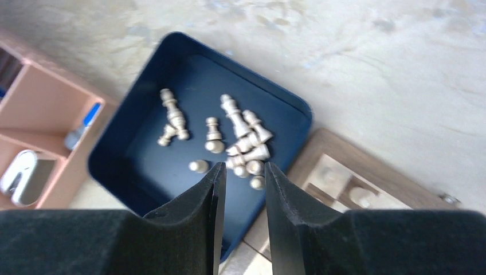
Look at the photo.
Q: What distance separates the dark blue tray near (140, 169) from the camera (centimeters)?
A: Maybe 31.3 cm.
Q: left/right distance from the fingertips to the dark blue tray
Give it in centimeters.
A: Roughly 13.3 cm to the left for the dark blue tray.
